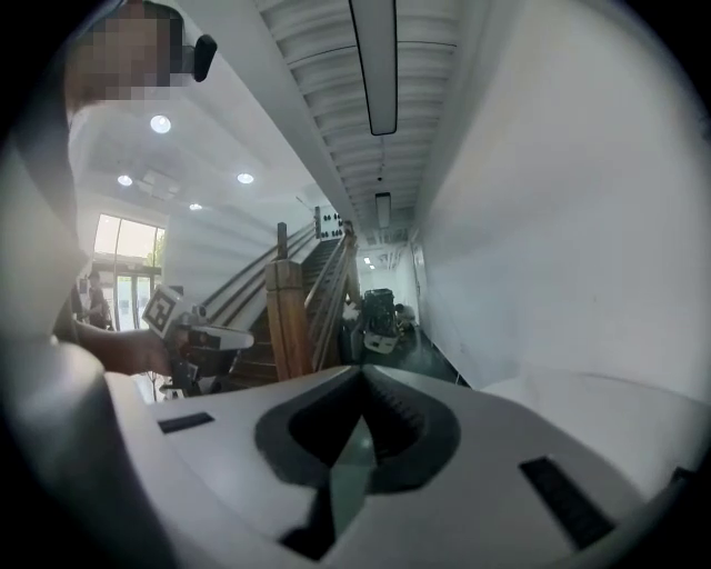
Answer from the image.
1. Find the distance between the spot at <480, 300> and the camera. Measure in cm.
115.1 cm
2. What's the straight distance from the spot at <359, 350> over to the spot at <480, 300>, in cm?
184.4 cm
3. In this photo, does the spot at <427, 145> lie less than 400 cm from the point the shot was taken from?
yes
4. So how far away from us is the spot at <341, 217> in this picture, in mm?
2855 mm
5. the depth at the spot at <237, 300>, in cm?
202.2 cm
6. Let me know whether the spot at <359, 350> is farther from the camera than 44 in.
yes
